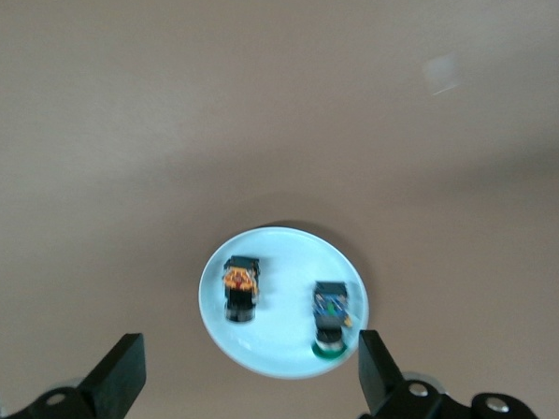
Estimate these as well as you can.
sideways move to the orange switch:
left 2.8 cm
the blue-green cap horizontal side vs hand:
right
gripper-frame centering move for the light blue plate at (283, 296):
right 1.8 cm, then down 6.9 cm
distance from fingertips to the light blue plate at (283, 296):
25.7 cm
